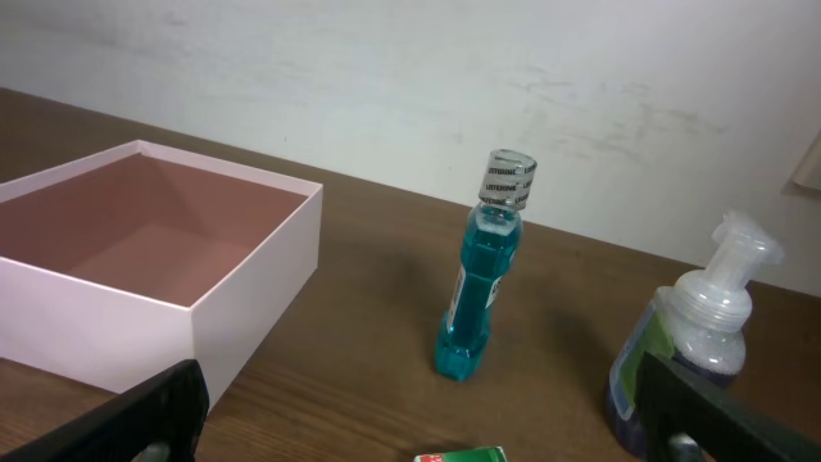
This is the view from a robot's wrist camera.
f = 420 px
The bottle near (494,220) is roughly 3.1 centimetres across.
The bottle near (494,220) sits 27.1 centimetres from the camera.
